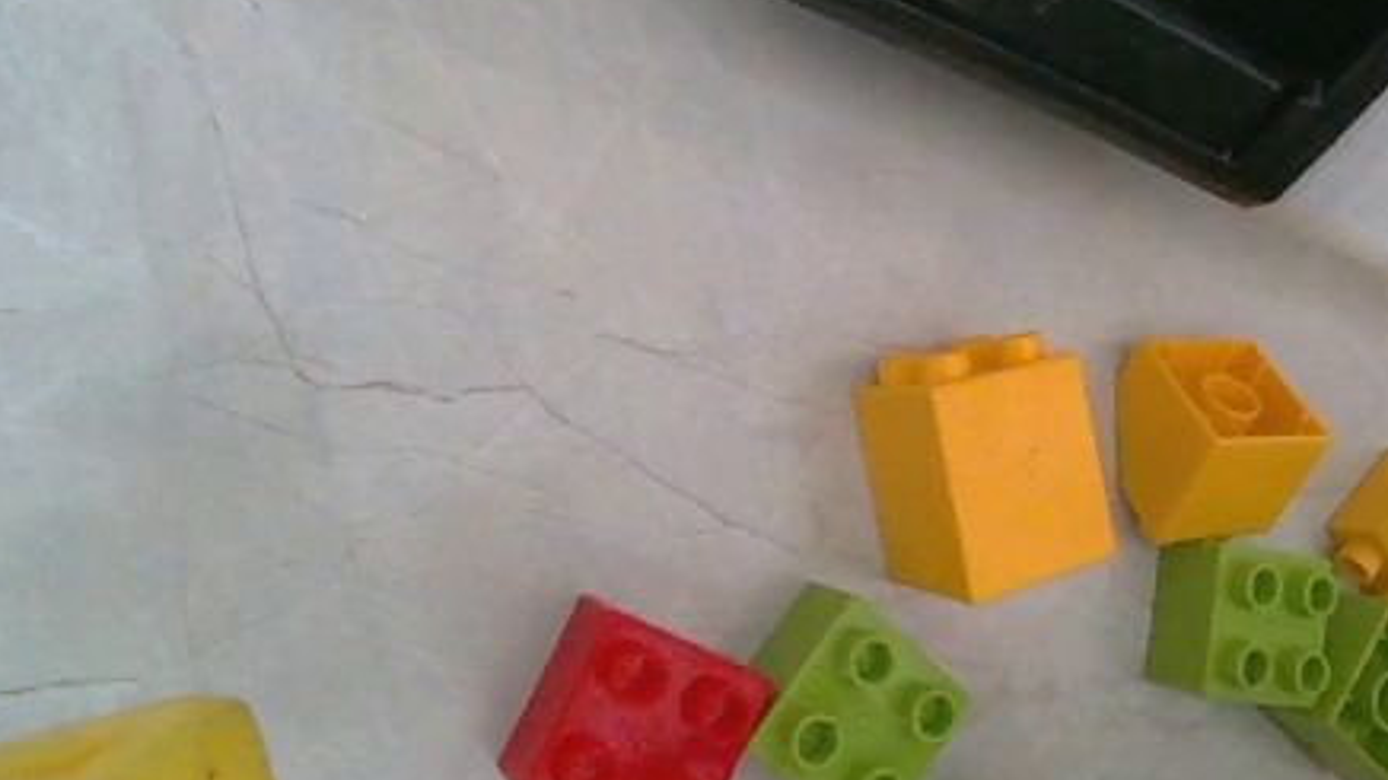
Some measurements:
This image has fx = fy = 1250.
> Which half of the frame is the better place to drop a tool that must not touch the green lego near (1236, 619), left or right?
Left
> Moving from the green lego near (1236, 619) to the red lego near (628, 743), does the horizontal pixel coordinate increase?
No
